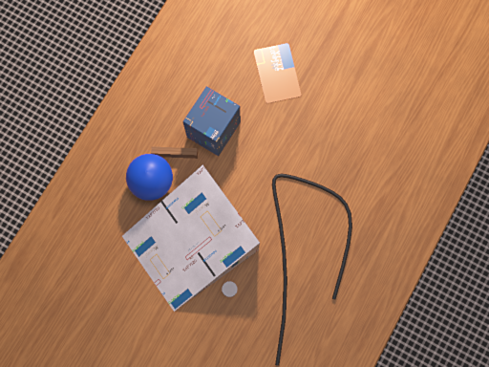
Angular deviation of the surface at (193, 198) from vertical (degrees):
63
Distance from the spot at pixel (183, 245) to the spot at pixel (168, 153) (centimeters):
14
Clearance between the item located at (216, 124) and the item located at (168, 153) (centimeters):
1
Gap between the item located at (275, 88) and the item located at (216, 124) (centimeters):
5
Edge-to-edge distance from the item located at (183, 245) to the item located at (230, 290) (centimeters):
1
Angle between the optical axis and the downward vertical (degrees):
13
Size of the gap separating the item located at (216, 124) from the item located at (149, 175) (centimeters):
5
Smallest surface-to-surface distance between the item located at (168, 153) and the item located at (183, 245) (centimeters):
3
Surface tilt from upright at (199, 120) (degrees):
90
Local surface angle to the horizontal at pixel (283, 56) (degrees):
0
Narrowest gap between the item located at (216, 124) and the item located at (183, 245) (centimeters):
4
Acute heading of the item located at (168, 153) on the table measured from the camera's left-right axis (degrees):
2
